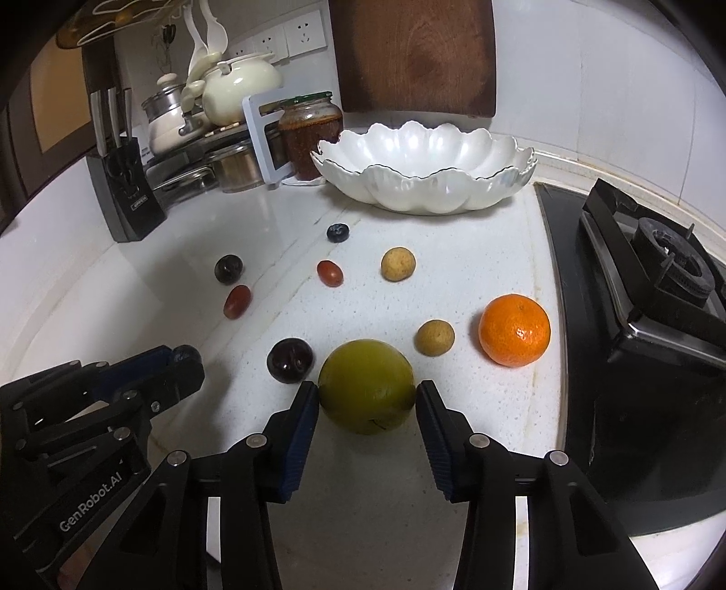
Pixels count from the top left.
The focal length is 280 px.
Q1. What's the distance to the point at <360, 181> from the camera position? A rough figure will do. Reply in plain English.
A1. Depth: 25 cm.

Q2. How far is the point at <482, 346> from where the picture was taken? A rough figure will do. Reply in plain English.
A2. The point at <482, 346> sits about 16 cm away.

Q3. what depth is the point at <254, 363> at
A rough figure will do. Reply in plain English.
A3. About 18 cm from the camera.

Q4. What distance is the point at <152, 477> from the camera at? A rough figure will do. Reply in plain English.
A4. Maybe 5 cm.

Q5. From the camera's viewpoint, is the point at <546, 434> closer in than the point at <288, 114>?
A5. yes

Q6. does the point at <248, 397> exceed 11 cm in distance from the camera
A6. yes

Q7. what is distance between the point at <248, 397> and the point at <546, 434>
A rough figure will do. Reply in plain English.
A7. Roughly 18 cm.

